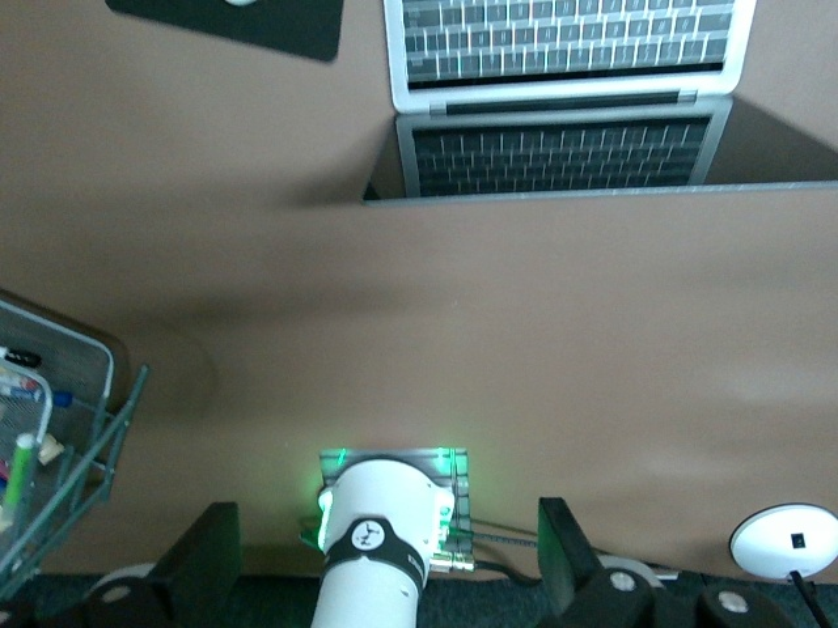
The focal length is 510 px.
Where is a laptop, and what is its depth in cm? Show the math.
Location: (537, 97)
Edges: (393, 98), (729, 98)
Apparent size = 729 − 393 = 336 px
Actual size ≈ 29.5 cm
Distance from the camera = focal length × actual size ÷ apparent size = 510 × 29.5 ÷ 336 = 44.8 cm
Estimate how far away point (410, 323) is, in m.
0.57
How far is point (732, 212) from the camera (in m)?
0.49
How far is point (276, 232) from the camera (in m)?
0.53
